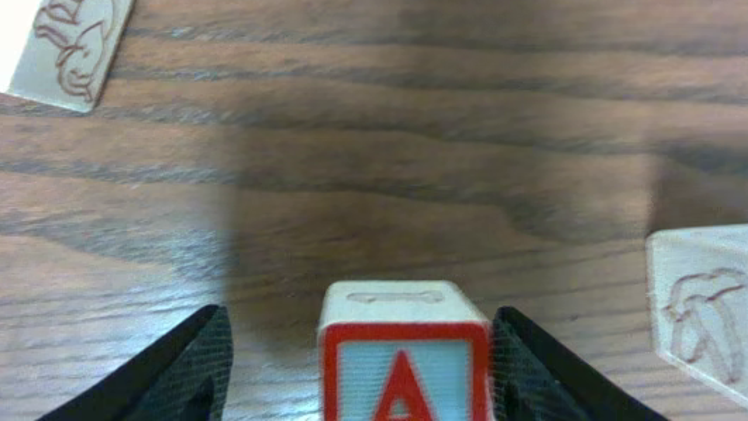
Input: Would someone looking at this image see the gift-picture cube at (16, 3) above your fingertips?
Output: Yes.
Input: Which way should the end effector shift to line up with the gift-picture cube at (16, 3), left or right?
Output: In this image, the gift-picture cube at (16, 3) sits on the gripper's left.
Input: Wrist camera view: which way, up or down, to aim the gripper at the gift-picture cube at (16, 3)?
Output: Going by the hand-eye camera, the hand must shift toward the gift-picture cube at (16, 3) up.
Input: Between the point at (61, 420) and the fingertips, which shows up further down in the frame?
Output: The point at (61, 420) is further down in the frame.
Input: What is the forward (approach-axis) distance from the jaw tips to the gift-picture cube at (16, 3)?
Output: Measured along the approach axis, the fingertips are short of the gift-picture cube at (16, 3) by 11 millimetres.
